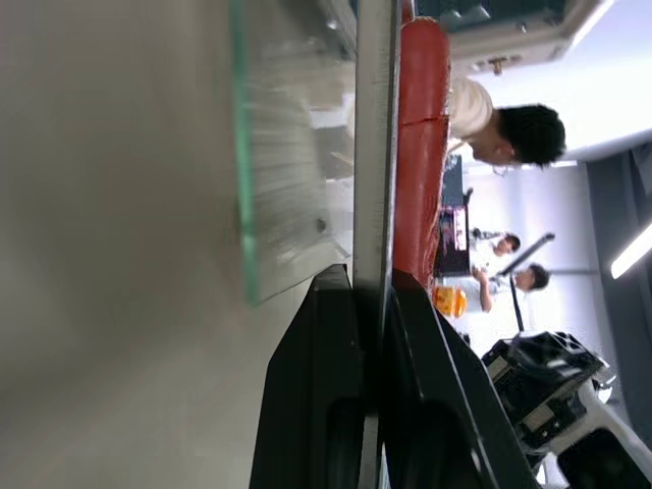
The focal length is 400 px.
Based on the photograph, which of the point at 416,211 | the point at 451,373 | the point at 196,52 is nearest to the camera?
the point at 451,373

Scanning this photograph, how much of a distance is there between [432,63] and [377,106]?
4.2 cm

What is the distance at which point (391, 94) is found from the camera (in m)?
0.07

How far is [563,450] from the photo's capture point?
0.23 m

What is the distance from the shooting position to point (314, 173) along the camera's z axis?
27.5 cm

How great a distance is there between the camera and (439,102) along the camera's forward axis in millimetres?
99

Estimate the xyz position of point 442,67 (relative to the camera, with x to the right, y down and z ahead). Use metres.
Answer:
(0.029, -0.045, 0.099)

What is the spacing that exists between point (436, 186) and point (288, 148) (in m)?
0.16

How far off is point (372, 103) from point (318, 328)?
0.128 feet

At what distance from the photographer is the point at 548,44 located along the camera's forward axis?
316 millimetres

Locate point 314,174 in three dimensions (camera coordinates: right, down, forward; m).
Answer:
(-0.007, -0.049, 0.275)

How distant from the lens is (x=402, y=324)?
0.07 metres

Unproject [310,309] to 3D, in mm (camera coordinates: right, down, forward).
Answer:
(-3, 12, 74)

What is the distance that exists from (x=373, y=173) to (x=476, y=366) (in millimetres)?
36

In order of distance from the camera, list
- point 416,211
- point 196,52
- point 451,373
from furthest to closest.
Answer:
1. point 196,52
2. point 416,211
3. point 451,373

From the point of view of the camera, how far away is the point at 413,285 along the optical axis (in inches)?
3.00

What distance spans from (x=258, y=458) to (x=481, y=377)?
3.6 cm

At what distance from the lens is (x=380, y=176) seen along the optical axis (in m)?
0.07

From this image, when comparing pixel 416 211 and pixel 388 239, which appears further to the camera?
pixel 416 211

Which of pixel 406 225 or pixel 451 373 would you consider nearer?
pixel 451 373

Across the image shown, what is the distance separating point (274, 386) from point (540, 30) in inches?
13.97

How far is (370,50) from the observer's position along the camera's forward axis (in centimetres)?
6.7

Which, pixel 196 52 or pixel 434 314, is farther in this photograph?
pixel 196 52
